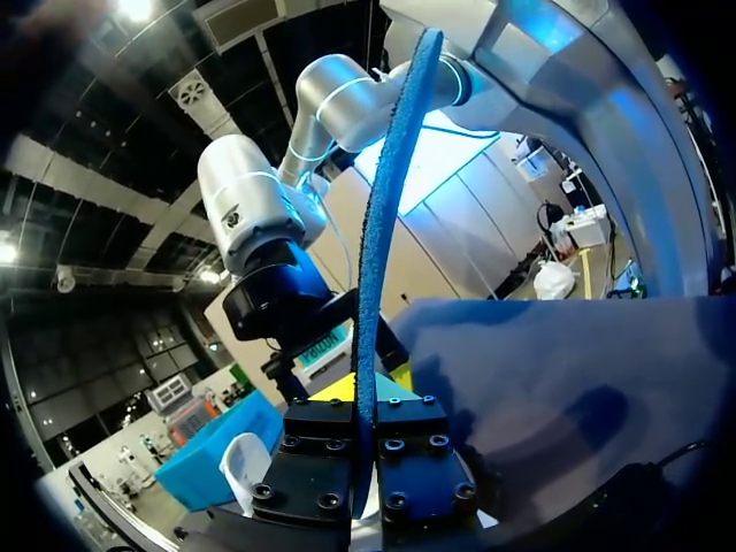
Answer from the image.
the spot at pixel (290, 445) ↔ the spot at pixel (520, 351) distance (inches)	12
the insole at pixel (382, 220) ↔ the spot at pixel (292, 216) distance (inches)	7
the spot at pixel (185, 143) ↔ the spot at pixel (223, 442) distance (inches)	190
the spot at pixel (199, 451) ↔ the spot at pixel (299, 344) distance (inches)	15
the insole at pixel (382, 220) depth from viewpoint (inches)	3
